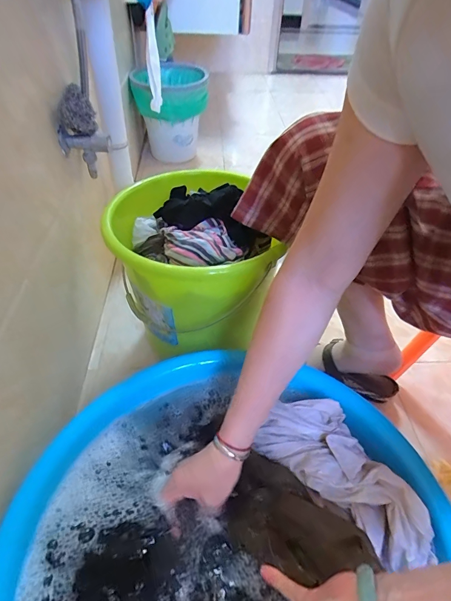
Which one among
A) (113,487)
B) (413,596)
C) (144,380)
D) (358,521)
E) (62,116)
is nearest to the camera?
(413,596)

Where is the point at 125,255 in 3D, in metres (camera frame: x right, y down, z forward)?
(-0.143, -0.064, 0.510)

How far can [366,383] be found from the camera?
0.654 meters

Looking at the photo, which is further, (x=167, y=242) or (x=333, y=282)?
(x=167, y=242)

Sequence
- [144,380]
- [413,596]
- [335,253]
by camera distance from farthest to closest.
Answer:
[144,380] > [335,253] > [413,596]

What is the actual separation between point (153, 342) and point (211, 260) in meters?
0.287

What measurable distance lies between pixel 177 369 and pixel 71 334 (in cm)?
21.7

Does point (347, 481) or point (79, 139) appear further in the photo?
point (79, 139)

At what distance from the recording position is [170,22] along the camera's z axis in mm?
1271

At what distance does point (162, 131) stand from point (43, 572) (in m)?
1.195

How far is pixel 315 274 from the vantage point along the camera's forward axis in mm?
366

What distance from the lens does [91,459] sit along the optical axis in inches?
18.19

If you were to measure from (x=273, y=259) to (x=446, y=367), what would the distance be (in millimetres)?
520

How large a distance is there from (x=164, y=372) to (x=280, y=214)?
0.282 meters

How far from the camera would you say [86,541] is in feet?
1.315

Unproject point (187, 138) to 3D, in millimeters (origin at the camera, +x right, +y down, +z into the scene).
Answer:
(-138, -593, 1302)

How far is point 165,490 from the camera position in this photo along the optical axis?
43.5cm

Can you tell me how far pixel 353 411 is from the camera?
0.497 m

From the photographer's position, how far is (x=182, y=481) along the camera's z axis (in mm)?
433

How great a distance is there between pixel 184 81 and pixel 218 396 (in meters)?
1.154

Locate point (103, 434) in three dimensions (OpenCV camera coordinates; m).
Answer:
(-0.166, 0.182, 0.484)

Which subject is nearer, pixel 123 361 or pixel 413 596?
pixel 413 596

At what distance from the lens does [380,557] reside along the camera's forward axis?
38.5cm
